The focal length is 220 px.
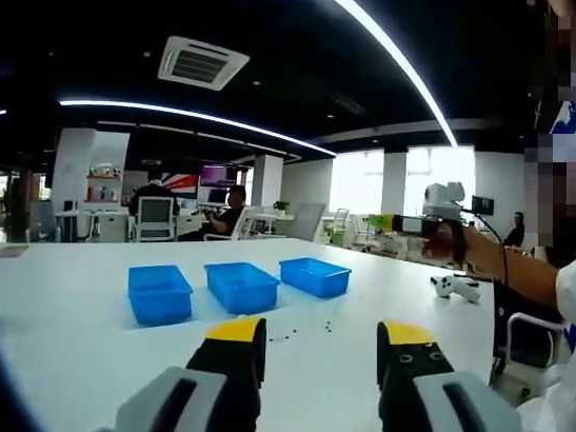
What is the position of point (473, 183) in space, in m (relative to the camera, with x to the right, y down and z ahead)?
(3.589, -0.669, 3.224)

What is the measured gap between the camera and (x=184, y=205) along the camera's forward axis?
512.7cm

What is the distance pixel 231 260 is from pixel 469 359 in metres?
0.76

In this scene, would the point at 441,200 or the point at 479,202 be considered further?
the point at 479,202

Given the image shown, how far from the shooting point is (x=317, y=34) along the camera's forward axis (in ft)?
5.57

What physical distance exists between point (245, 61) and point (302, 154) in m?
3.89

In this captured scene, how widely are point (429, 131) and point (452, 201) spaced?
4098 millimetres

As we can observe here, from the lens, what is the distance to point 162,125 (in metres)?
4.08

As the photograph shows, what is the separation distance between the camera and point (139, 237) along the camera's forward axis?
214.6cm

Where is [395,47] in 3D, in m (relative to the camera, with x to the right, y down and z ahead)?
(0.939, -1.606, 1.473)

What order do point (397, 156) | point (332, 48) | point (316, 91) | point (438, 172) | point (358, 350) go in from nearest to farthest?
1. point (358, 350)
2. point (332, 48)
3. point (316, 91)
4. point (438, 172)
5. point (397, 156)

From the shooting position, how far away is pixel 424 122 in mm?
3282

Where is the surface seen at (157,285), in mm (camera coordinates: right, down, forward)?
(-311, 156, 441)

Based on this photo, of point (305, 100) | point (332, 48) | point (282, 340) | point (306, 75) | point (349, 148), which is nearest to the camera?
point (282, 340)

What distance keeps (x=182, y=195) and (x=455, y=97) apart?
5.95 meters

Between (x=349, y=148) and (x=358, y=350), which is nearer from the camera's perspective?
(x=358, y=350)

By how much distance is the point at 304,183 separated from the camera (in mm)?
5769

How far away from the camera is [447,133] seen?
297.2 centimetres

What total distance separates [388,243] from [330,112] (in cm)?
279.0

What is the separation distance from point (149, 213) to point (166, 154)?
350.6 cm

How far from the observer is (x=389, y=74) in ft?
7.22

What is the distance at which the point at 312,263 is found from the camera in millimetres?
663

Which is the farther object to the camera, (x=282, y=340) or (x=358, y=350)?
(x=282, y=340)
